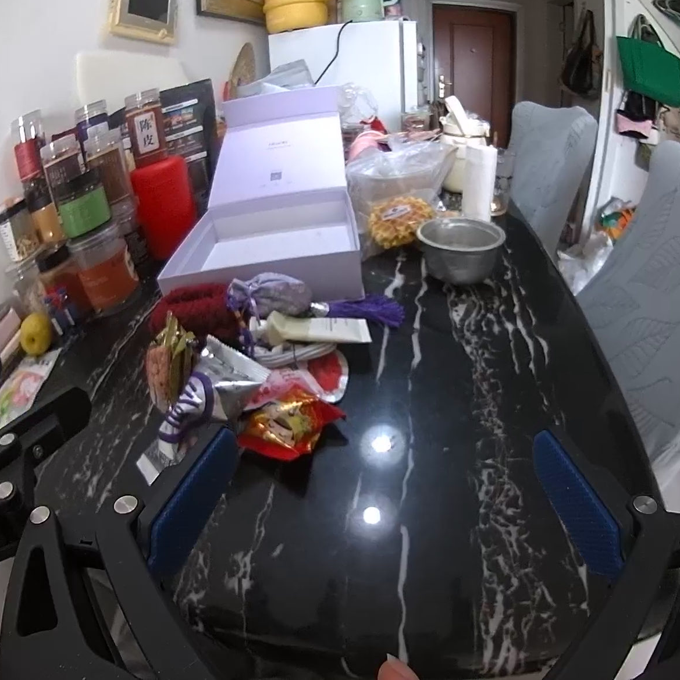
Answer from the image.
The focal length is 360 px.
Which object is physically narrower, the red foil snack packet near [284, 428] or the metal bowl near [472, 261]?
A) the red foil snack packet
B) the metal bowl
A

From where the camera sits, is the metal bowl near [472, 261] farther or closer than the red foil snack packet?
A) closer
B) farther
B

Along the camera's axes, how far is it from the lilac box near [278, 213] to the metal bowl near [472, 261] in each of left/right, up/down and forward/back?
A) right by 0.253 m; down by 0.103 m; back by 0.159 m
B) right by 0.253 m; up by 0.103 m; back by 0.159 m
C) left by 0.253 m; up by 0.103 m; back by 0.159 m
D) left by 0.253 m; down by 0.103 m; back by 0.159 m
A

hey, in this photo is the red foil snack packet on the left or right side of the metal bowl near [472, 261]?
A) right
B) left
B

With respect to the picture, does the red foil snack packet head down or up to reach the metal bowl near [472, 261]?
A) down
B) up
B

